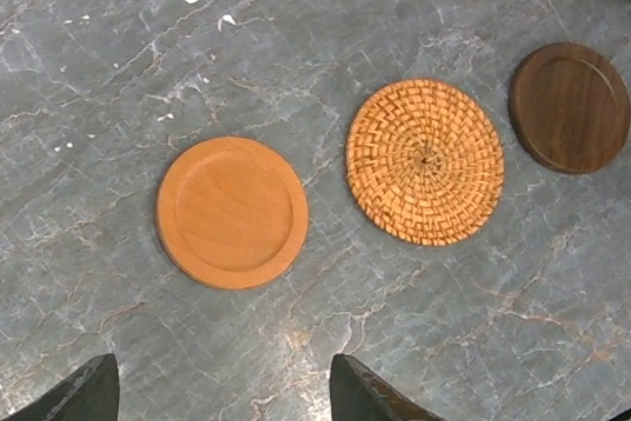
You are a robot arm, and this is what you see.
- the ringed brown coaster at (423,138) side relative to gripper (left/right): right
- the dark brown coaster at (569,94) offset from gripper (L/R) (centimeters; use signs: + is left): -22.9
